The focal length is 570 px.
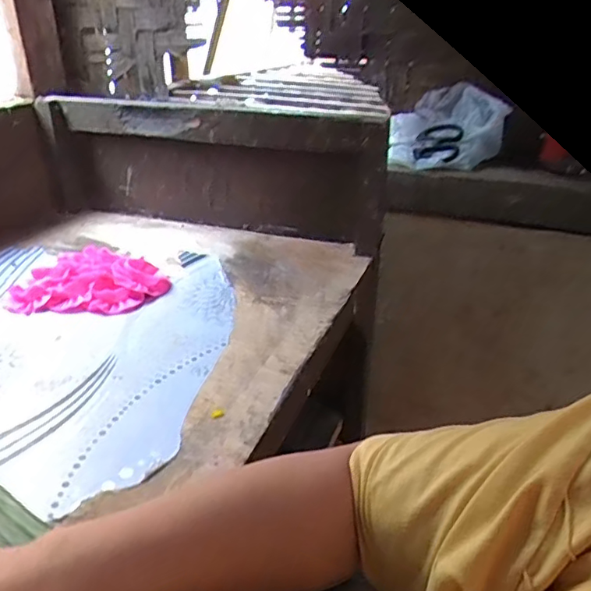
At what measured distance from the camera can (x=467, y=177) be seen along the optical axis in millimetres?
788

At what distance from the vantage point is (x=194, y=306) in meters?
0.661

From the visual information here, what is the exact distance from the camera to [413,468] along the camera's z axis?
1.012ft

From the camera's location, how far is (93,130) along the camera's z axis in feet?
2.850

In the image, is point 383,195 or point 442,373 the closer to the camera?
point 383,195

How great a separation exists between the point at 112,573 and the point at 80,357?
311mm

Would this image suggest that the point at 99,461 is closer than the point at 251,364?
Yes

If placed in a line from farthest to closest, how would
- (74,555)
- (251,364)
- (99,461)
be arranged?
(251,364) > (99,461) > (74,555)

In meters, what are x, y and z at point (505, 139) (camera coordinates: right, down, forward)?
(0.283, -0.211, 0.763)

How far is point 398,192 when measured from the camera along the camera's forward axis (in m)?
0.780

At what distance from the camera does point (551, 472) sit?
24.0cm

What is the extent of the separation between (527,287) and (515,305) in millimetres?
35

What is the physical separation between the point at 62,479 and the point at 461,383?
2.120 ft

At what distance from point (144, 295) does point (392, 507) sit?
446 mm

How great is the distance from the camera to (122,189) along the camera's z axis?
0.954m

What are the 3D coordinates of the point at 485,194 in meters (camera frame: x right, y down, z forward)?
(0.260, -0.138, 0.776)

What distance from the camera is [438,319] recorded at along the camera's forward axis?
0.847 m

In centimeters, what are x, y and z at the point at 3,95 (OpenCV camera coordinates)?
(-53.2, -36.4, 103.2)

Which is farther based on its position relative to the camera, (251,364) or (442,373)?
(442,373)

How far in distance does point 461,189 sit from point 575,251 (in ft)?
0.549

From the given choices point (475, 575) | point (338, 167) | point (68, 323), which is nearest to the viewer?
point (475, 575)

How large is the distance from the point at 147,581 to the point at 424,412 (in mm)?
698

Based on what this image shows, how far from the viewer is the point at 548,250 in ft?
2.412
